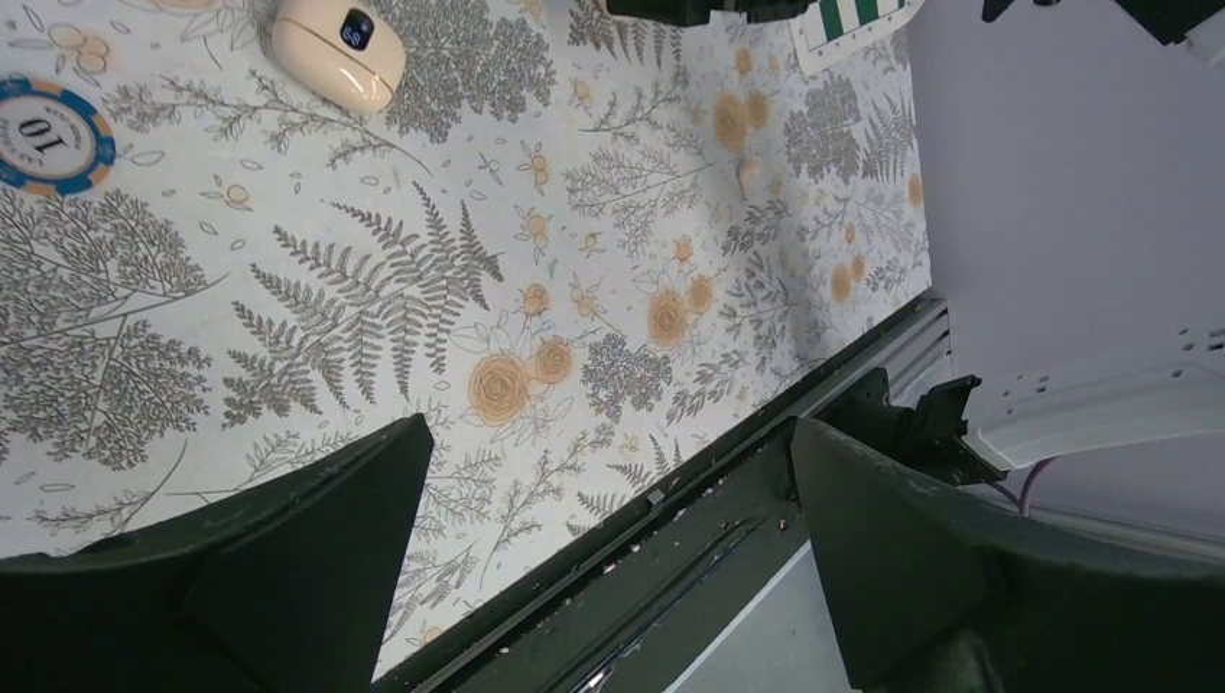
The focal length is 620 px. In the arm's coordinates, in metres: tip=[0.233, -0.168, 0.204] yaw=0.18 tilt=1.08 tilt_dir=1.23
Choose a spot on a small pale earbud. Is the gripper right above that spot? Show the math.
Small pale earbud: at (749, 173)
Going straight down, the gripper lands at: (328, 390)
Offset right in the image ≈ 0.327 m
Offset up in the image ≈ 0.165 m
Image right, in the arm's axes = (cos(yaw), sin(yaw)) = (cos(0.18), sin(0.18)) = (0.984, 0.179)
Image up, in the arm's axes = (-sin(yaw), cos(yaw)) = (-0.179, 0.984)
Move = offset right * image right + offset up * image up = 0.327 * (0.984, 0.179) + 0.165 * (-0.179, 0.984) = (0.292, 0.221) m
Goal = tip + move = (0.233, -0.168) + (0.292, 0.221) = (0.525, 0.053) m
Distance to move = sqrt(0.292^2 + 0.221^2) = 0.366 m
Lined up (within 0.02 m)? 0.366 >= 0.02, so no
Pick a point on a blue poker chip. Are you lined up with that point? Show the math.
Blue poker chip: at (51, 133)
Going straight down, the gripper lands at: (328, 390)
Offset right in the image ≈ -0.097 m
Offset up in the image ≈ 0.097 m
Image right, in the arm's axes = (cos(yaw), sin(yaw)) = (cos(0.18), sin(0.18)) = (0.984, 0.179)
Image up, in the arm's axes = (-sin(yaw), cos(yaw)) = (-0.179, 0.984)
Move = offset right * image right + offset up * image up = -0.097 * (0.984, 0.179) + 0.097 * (-0.179, 0.984) = (-0.113, 0.078) m
Goal = tip + move = (0.233, -0.168) + (-0.113, 0.078) = (0.120, -0.090) m
Distance to move = sqrt((-0.113)^2 + 0.078^2) = 0.137 m
Lined up (within 0.02 m)? 0.137 >= 0.02, so no
